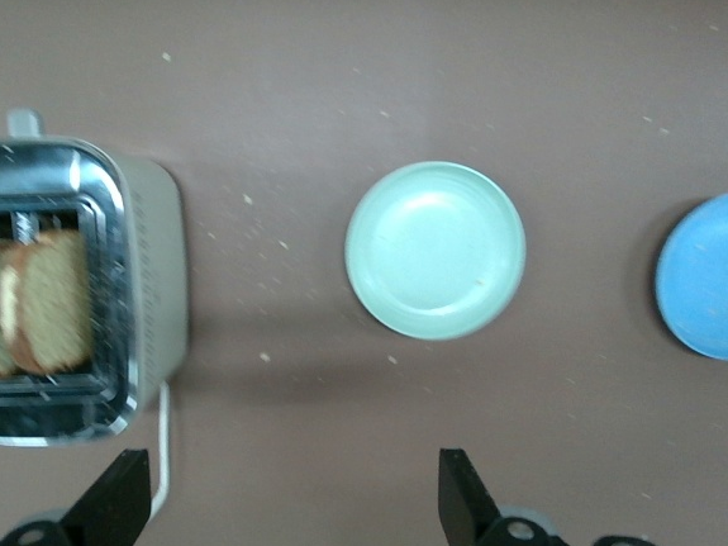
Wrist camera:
- Would you agree or disagree that, from the camera's view, the toaster is not on the gripper's left?
= disagree
- In the camera view, which side of the toaster, right or left, faces away from the gripper?
= left
